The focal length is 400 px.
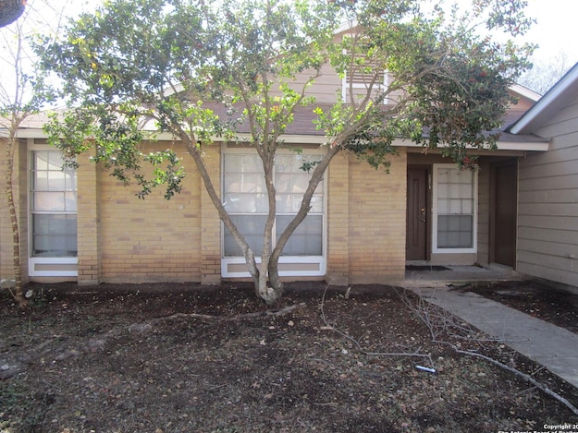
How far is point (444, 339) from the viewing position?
4.50m

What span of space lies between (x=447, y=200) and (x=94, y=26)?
758 centimetres

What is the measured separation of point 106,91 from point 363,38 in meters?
3.12

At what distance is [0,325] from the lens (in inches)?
197

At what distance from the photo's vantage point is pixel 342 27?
6282 mm

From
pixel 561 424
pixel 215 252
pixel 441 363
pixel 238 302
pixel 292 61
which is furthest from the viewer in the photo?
pixel 215 252

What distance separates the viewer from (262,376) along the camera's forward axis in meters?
3.62

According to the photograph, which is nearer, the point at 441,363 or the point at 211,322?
the point at 441,363

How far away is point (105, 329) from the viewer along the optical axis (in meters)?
4.83

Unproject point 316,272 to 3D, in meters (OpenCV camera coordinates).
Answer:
(0.50, 1.02, 7.18)

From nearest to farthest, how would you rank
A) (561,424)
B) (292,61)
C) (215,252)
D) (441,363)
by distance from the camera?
(561,424) < (441,363) < (292,61) < (215,252)

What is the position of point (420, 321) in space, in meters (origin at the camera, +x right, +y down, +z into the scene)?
(1.68, 1.34, 5.07)

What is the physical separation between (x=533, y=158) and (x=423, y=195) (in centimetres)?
231

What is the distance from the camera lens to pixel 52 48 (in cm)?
438

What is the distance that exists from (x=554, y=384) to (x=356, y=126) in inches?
134

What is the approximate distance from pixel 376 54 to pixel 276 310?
140 inches

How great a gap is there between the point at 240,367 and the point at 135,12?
394 cm

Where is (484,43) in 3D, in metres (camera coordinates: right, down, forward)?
(2.25, -2.00, 4.57)

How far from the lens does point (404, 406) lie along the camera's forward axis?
314cm

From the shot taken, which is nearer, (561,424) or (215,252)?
(561,424)

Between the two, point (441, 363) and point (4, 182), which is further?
point (4, 182)

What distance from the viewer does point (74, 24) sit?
4.39 m

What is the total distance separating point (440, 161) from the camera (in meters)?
8.87
